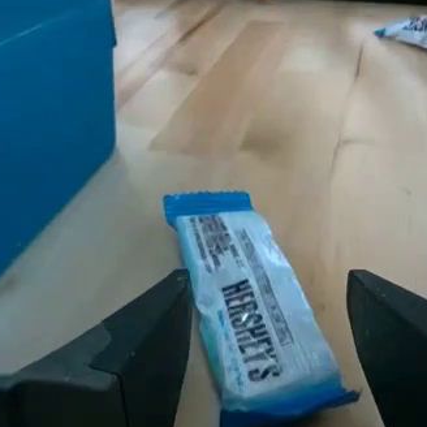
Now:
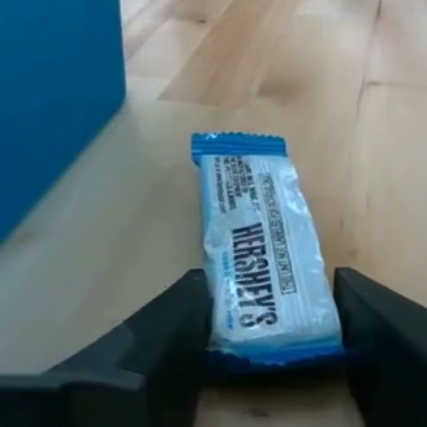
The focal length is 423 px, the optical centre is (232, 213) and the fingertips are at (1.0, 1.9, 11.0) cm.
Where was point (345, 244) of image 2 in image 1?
[316, 298]
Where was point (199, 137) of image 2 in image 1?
[171, 198]
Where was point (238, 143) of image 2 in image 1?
[210, 202]
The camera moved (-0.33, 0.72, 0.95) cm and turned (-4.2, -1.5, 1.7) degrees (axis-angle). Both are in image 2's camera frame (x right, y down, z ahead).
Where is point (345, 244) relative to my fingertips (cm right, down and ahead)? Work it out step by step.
Same point in image 1: (316, 298)
Lens distortion: small
Corrected for the turn = (316, 298) rotated by (4.2, 1.5, -1.7) degrees = (329, 264)
Disparity in y = 264 - 244 = 20 px
Pixels from centre = 264 - 213 = 51 px
Depth = (focal length × move down - pixels from centre × move ahead) / disparity = (423 × 0.72 - 51 × 0.95) / 20 = (304.56 - 48.45) / 20 = 256.11 / 20 = 12.8 cm
Right of the camera = (x - centre x) × depth / focal length = (345 - 232) × 12.8 / 423 = 3.4 cm
Down from the camera = (y - centre y) × depth / focal length = (244 - 213) × 12.8 / 423 = 0.9 cm
Offset = (right, down, depth) - fingertips = (3.4, 0.9, 12.8) - (1.0, 1.9, 11.0) = (2.4, -1.0, 1.8) cm
Between the fingers? no
